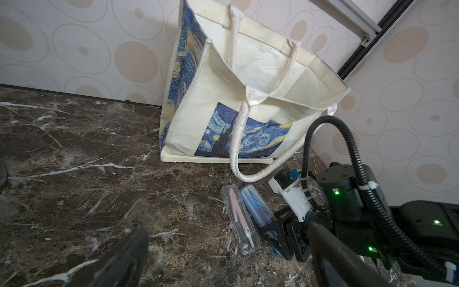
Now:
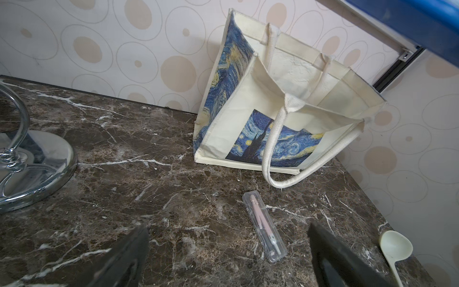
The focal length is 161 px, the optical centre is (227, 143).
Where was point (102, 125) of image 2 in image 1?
[42, 127]
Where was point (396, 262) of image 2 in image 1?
hidden
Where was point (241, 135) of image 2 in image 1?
[207, 131]
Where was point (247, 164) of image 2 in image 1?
[218, 158]
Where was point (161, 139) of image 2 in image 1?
[120, 138]
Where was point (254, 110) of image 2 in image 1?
[219, 103]
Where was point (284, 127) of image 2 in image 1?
[250, 120]
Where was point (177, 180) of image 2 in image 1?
[141, 183]
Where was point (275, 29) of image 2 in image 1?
[236, 11]
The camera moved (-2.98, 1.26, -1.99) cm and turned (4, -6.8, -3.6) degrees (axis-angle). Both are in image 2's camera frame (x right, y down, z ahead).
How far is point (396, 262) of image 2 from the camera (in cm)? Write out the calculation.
Match in image 1: hidden, so can't triangulate
Depth ≈ 43.7 cm
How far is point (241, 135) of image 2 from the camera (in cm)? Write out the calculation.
Match in image 1: (207, 131)
Lens distortion: small
Corrected for the turn = (207, 131) rotated by (-4, 6.8, 3.6) degrees = (227, 142)
Parallax in x = 227 − 241 = -14 px
Pixels from centre = 227 − 227 = 0 px
Depth = (focal length × move right − pixels from centre × move ahead) / parallax = (161 × (-2.98) − 0 × (-1.99)) / (-14) = (-479.78 − 0) / (-14) = -479.78 / (-14) = 34.3 cm
